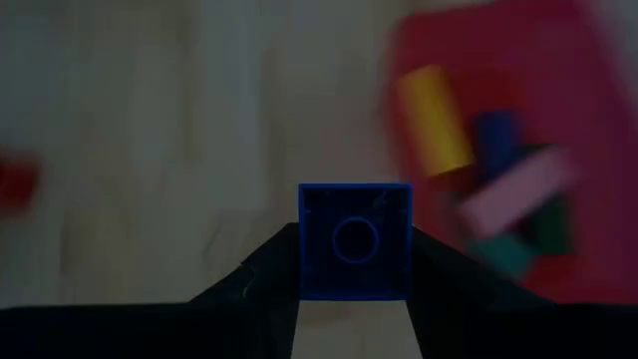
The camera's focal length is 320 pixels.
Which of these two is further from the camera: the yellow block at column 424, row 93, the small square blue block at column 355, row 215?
the yellow block
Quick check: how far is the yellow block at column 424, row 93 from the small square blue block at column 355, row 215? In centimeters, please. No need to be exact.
16 centimeters
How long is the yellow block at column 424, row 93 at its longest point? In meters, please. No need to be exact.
0.07 meters
